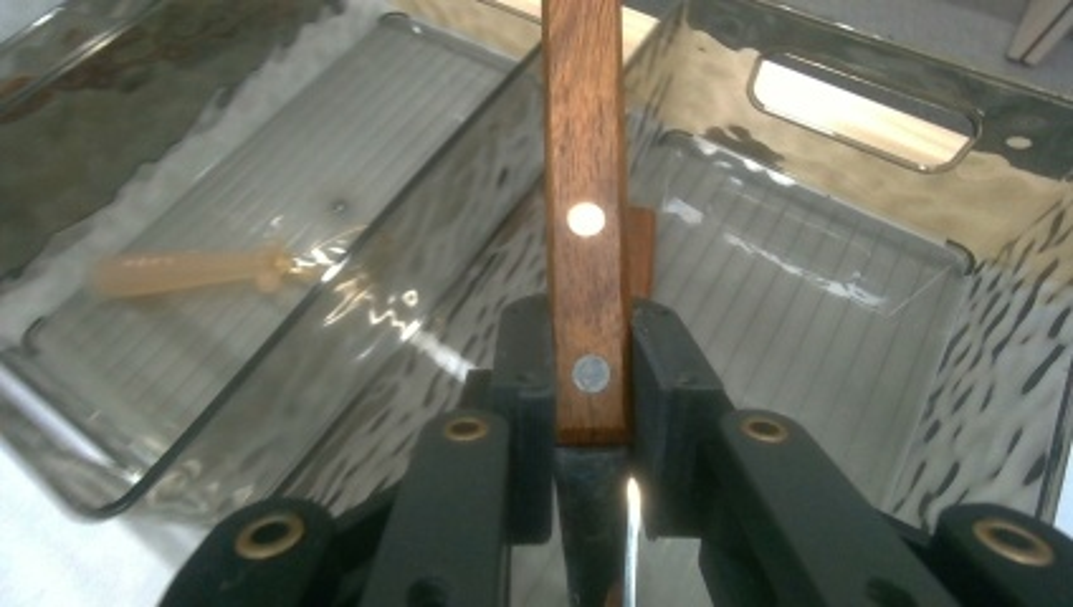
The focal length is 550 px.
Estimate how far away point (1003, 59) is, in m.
1.105
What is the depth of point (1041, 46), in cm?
108.6
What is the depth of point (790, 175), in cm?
25.8
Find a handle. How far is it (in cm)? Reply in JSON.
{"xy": [140, 274], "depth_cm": 23.4}
